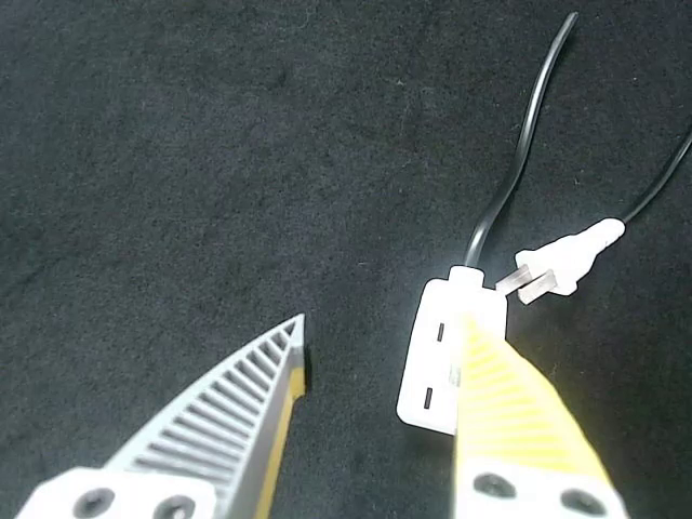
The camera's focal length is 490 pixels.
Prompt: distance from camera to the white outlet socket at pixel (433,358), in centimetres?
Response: 15.7 centimetres

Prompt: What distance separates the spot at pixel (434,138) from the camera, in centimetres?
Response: 20.2 centimetres

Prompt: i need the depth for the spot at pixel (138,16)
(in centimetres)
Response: 22.7 centimetres

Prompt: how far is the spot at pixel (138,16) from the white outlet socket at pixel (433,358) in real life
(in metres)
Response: 0.199 metres

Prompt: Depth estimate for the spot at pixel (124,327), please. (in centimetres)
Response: 18.4 centimetres

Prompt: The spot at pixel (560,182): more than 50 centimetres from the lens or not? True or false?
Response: false

